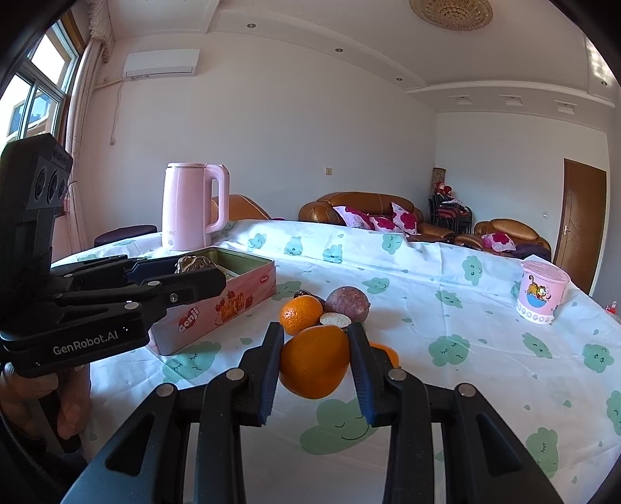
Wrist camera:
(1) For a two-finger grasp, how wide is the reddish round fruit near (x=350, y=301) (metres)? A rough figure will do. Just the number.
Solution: 0.03
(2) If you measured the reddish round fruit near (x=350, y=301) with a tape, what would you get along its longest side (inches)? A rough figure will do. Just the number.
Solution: 2
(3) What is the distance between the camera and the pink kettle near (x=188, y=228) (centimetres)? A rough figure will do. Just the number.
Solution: 51
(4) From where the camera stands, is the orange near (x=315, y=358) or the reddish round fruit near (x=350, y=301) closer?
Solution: orange
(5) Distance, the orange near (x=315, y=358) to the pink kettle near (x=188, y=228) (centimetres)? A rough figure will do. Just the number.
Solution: 53
